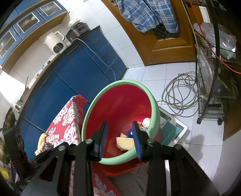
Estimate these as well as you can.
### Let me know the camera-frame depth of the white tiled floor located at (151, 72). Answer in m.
The camera is 1.061 m from the white tiled floor located at (151, 72).

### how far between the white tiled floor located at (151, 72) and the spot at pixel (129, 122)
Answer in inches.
Somewhere around 32.3 in.

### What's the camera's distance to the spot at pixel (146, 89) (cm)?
I'd estimate 22.5 cm.

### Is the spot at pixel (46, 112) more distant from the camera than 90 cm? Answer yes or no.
No.

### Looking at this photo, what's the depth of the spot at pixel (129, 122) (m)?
The camera is 0.460 m from the spot at pixel (129, 122).

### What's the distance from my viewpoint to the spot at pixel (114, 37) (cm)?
About 96.7 cm from the camera.

